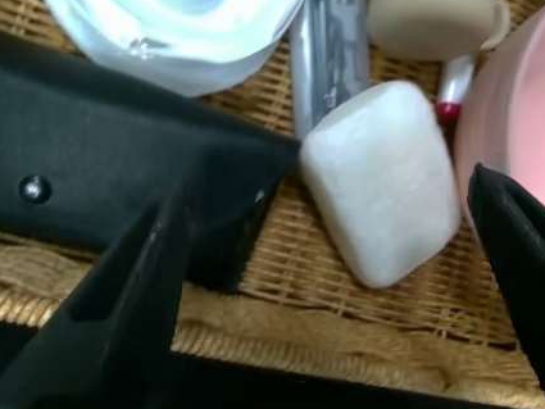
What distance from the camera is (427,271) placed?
0.216 meters

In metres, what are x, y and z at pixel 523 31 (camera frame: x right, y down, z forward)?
(0.094, -0.065, 0.147)

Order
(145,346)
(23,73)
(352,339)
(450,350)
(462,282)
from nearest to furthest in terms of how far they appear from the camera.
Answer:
(145,346) < (23,73) < (352,339) < (450,350) < (462,282)

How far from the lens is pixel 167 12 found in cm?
16.4

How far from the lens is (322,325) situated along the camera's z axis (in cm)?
18.3

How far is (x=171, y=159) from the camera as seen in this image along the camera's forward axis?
0.507 ft

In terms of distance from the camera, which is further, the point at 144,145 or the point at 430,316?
the point at 430,316

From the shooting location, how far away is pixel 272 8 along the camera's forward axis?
0.164m

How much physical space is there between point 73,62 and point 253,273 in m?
0.114

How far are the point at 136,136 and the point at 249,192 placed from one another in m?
0.046

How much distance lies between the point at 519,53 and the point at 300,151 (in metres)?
0.087

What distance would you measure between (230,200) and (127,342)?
0.298ft

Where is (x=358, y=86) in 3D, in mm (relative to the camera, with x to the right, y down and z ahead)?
(40, -55, 191)

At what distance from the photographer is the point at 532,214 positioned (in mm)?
91

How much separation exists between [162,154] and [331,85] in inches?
3.31

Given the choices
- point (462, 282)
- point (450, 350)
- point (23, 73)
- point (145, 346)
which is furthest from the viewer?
point (462, 282)

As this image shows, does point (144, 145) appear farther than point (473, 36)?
No

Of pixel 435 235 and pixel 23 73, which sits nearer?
pixel 23 73

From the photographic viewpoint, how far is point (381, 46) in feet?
0.648

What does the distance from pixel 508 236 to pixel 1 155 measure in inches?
6.21

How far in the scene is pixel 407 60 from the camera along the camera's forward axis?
207 millimetres

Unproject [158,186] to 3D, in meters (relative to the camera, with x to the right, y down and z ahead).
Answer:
(-0.042, -0.007, 0.155)

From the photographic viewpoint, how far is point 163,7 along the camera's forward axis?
164mm
